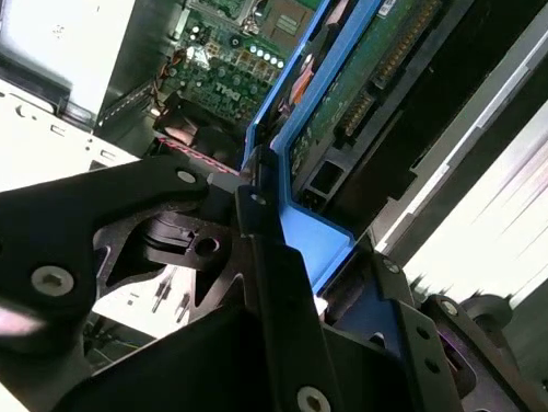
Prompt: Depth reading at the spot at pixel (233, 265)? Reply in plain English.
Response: It's roughly 10.0 centimetres from the lens.

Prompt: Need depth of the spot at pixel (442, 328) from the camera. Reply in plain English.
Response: It's about 11.6 centimetres away.

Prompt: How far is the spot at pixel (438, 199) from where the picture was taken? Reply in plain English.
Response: About 31.2 centimetres from the camera.

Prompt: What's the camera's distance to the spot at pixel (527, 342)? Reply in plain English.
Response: Close to 160.2 centimetres.

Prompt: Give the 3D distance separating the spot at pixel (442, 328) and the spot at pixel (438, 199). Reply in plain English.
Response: I'd say 21.2 centimetres.

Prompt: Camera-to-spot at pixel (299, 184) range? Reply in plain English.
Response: Somewhere near 14.0 centimetres.

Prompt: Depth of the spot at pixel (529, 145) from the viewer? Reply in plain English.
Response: Maybe 46.4 centimetres.

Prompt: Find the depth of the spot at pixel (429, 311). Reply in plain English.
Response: Maybe 12.1 centimetres.

